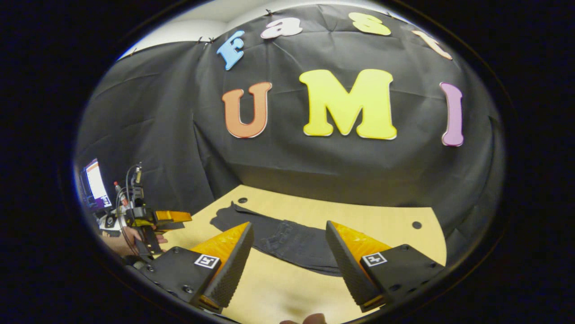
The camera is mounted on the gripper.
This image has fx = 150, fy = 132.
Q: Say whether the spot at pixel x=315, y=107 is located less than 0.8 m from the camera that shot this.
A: yes
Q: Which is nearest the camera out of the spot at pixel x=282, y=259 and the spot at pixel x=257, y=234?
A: spot at pixel x=282, y=259
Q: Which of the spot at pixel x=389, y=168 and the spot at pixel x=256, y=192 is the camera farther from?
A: spot at pixel x=256, y=192
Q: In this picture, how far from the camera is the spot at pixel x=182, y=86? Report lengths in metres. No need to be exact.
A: 0.55
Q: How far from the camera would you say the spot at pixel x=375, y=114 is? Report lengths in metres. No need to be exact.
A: 0.39
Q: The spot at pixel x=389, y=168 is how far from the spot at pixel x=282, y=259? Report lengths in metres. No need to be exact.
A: 0.52
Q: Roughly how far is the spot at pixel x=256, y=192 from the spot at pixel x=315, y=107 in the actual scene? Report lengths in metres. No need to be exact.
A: 0.60
